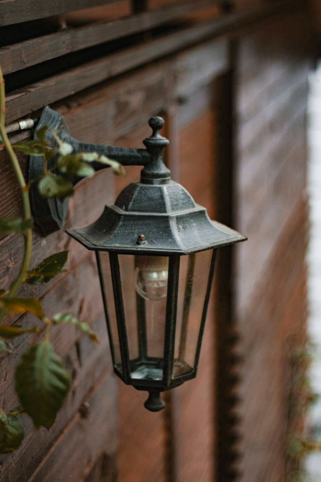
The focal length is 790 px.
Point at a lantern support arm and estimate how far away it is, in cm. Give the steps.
Position in the image: (123, 155)
Edges: (30, 189), (166, 139)
Span in the image = √((166 - 30)² + (189 - 139)²) = 145 px
Actual span ≈ 16.7 cm
Depth = focal length · actual span / span in the image = 790 · 16.7 / 145 = 91.0 cm
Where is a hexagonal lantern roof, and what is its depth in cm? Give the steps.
Position in the image: (155, 215)
Edges: (67, 230), (243, 236)
Span in the image = √((243 - 67)² + (236 - 230)²) = 176 px
Actual span ≈ 18.8 cm
Depth = focal length · actual span / span in the image = 790 · 18.8 / 176 = 84.4 cm
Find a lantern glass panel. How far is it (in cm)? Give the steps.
Position in the image: (190, 308)
Edges: (181, 374), (199, 252)
Span in the image = √((199 - 181)² + (374 - 252)²) = 123 px
Actual span ≈ 14.0 cm
Depth = focal length · actual span / span in the image = 790 · 14.0 / 123 = 89.9 cm
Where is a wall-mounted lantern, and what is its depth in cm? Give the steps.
Position in the image: (148, 264)
Edges: (119, 148), (162, 406)
Span in the image = √((162 - 119)² + (406 - 148)²) = 262 px
Actual span ≈ 28.7 cm
Depth = focal length · actual span / span in the image = 790 · 28.7 / 262 = 86.5 cm
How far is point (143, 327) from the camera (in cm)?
89.8
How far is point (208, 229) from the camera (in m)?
0.85
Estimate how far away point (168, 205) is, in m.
0.84
